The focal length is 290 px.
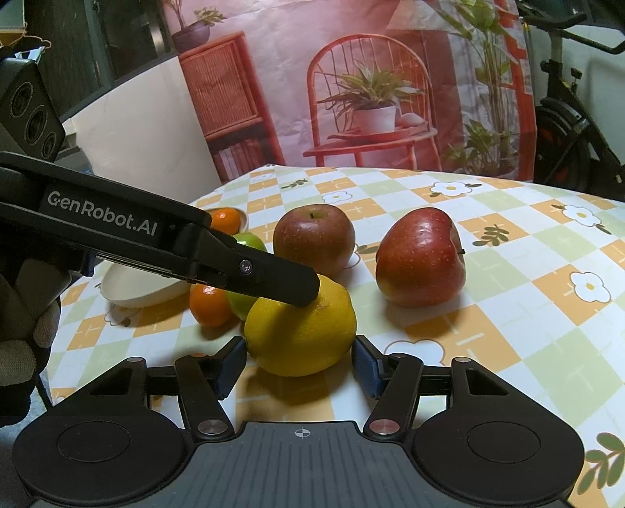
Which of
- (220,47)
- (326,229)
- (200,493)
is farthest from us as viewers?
(220,47)

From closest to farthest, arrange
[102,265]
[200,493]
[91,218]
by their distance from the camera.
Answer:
1. [200,493]
2. [91,218]
3. [102,265]

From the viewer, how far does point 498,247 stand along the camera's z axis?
0.212 metres

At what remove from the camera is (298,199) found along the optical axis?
413mm

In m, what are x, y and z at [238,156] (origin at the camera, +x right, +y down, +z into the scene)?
(-0.183, -0.359, 0.833)

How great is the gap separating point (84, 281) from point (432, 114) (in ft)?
3.426

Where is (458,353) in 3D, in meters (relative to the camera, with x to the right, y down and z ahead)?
(0.093, 0.047, 0.146)

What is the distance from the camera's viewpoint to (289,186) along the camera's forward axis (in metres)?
0.481

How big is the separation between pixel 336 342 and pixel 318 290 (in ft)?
0.082

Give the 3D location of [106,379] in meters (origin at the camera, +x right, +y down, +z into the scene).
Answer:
(-0.057, 0.031, 0.069)

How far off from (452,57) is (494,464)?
108.9 centimetres

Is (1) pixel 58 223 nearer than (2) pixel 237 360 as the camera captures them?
Yes

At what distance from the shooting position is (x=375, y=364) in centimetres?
10.1

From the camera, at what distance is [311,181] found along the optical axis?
46.8cm

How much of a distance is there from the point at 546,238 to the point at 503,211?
68mm

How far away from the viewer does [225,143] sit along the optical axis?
0.809 metres

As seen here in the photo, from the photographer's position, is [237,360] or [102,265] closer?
[237,360]

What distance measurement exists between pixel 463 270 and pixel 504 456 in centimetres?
13.4

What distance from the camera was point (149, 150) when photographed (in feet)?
3.484

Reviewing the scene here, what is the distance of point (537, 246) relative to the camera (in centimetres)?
19.5

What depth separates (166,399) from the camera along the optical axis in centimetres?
16.5

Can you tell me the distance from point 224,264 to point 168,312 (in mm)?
191

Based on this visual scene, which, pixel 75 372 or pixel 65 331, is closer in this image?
pixel 75 372
